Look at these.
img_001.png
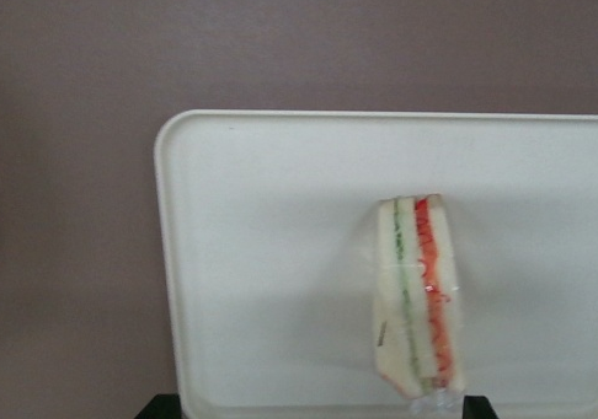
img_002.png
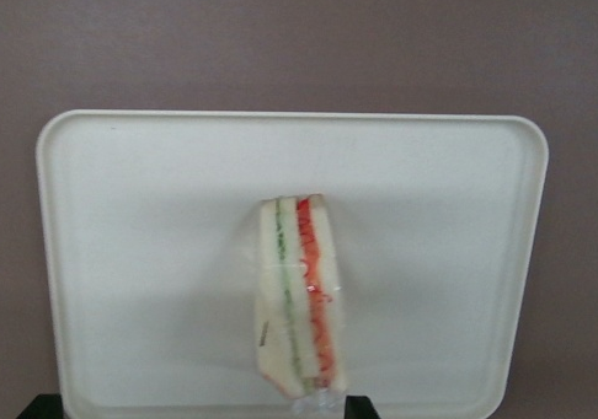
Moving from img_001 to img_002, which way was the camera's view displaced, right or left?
right
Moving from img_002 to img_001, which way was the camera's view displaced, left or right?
left
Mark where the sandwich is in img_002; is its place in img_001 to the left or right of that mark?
right
